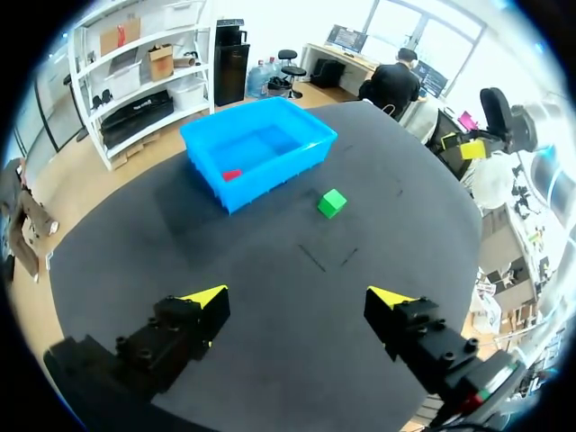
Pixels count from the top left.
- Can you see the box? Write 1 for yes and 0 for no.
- 1
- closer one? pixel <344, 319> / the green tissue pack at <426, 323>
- not found
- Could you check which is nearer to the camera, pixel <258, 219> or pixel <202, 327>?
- pixel <202, 327>
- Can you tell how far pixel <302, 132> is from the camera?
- 35.6 centimetres
